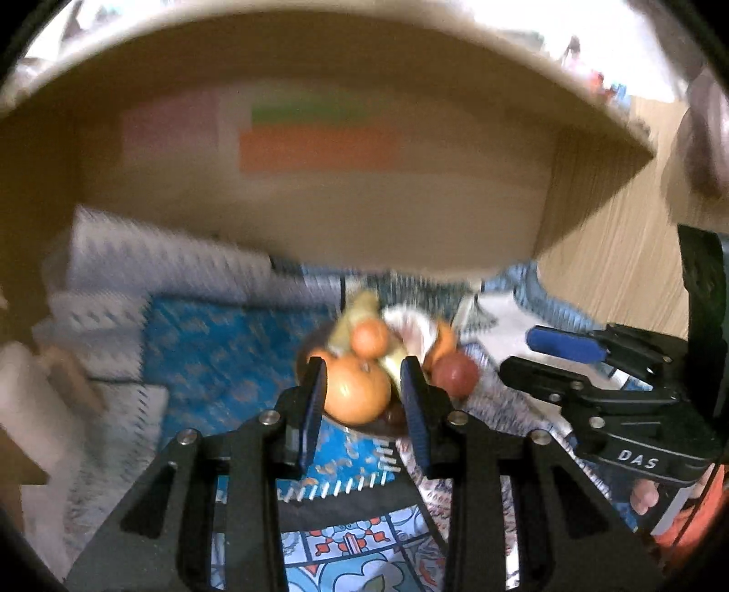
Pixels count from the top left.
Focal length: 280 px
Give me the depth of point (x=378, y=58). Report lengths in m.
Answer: About 0.262 metres.
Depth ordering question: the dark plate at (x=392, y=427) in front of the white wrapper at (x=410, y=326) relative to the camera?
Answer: Yes.
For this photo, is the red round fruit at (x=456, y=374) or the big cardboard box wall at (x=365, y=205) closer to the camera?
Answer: The red round fruit.
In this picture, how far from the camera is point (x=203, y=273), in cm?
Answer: About 23.1 centimetres.
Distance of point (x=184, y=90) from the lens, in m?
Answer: About 0.220 metres.
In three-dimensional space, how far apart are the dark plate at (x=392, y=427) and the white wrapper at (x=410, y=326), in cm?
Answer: About 10.2 centimetres.
